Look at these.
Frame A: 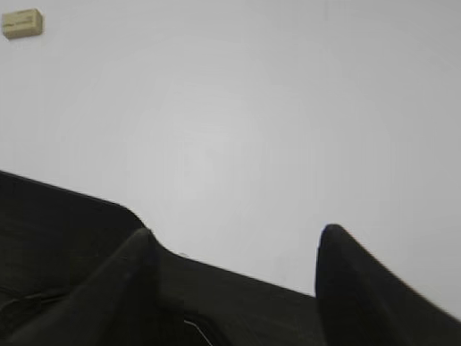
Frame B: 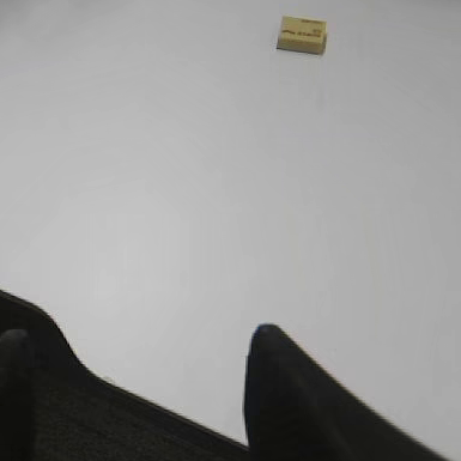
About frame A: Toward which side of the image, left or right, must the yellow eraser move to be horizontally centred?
right
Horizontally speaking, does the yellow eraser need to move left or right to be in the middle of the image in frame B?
left
